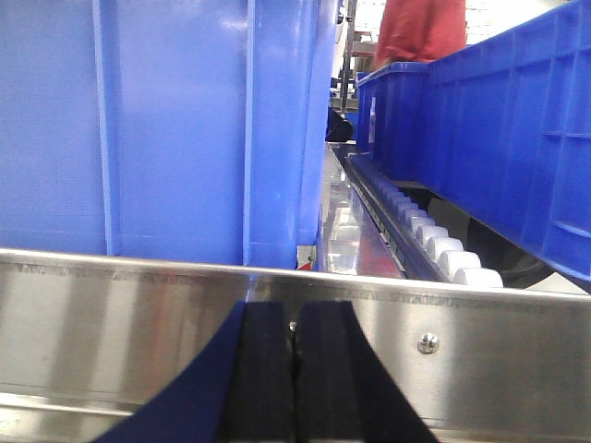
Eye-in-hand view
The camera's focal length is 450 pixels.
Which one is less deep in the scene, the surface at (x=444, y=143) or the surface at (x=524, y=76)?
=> surface at (x=524, y=76)
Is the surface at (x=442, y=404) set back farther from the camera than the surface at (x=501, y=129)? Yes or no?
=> No
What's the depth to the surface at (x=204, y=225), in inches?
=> 9.1
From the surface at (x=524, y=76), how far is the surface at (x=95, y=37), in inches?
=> 10.8
